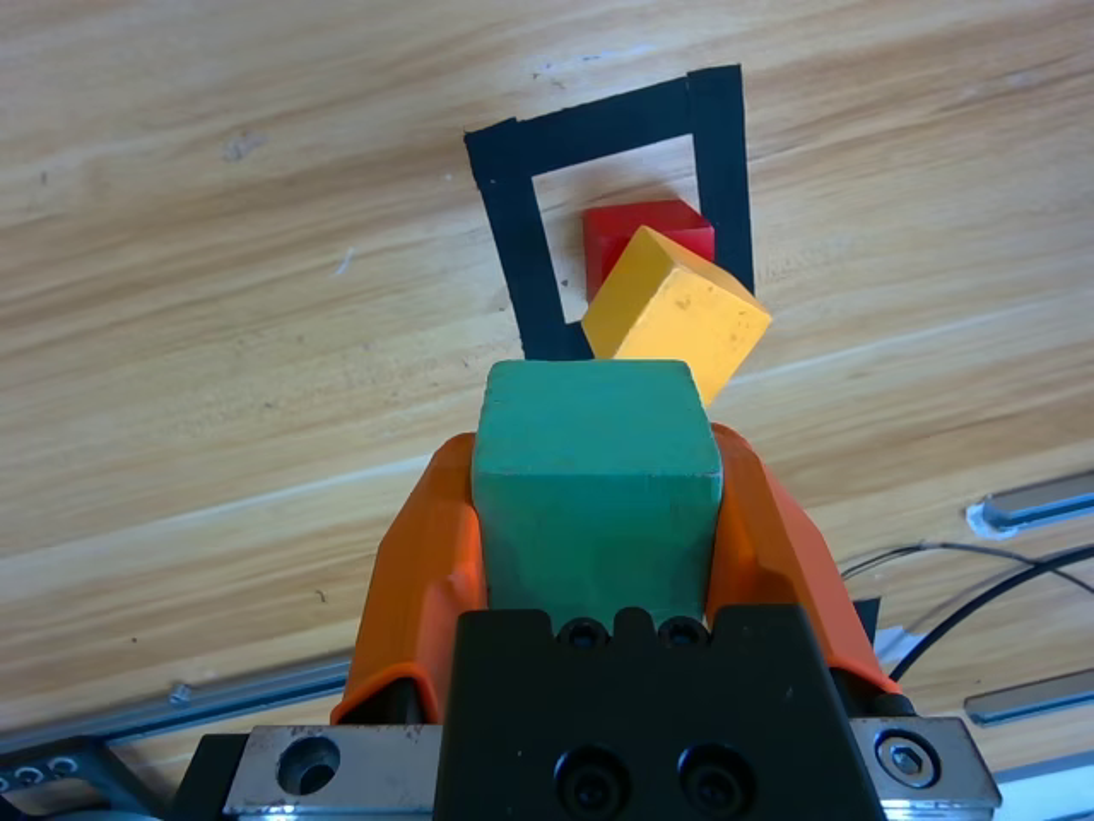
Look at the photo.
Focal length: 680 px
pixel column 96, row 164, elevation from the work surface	0.0 centimetres
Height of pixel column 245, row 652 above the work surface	0.0 centimetres
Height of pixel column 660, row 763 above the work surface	22.6 centimetres
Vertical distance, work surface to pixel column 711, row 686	21.9 centimetres
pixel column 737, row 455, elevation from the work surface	16.7 centimetres
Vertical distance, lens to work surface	26.2 centimetres
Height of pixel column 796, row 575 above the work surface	19.7 centimetres
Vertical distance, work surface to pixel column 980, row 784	22.7 centimetres
